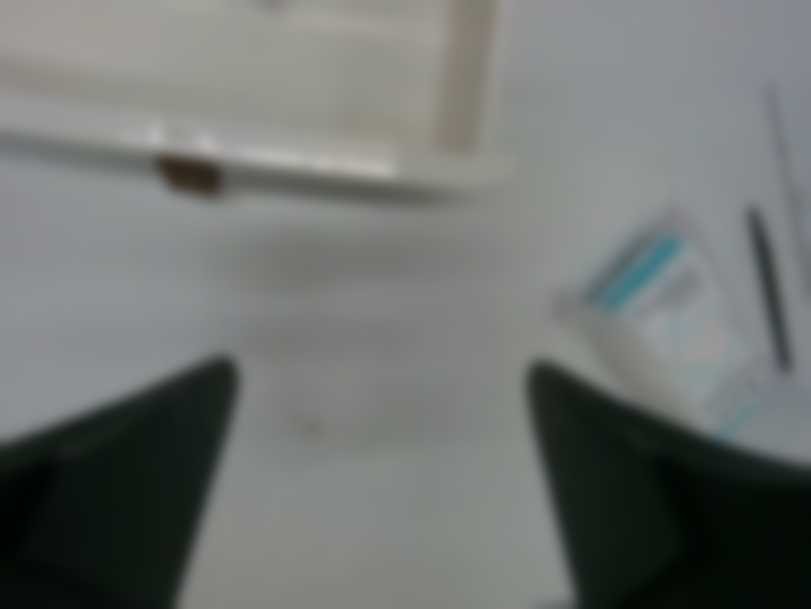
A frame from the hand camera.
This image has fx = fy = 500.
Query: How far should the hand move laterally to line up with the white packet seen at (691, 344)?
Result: 17.0 cm to the right.
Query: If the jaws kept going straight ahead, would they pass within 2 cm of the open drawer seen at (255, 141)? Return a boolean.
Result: False
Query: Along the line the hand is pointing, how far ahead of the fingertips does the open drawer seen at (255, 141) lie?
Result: ~8.3 cm.
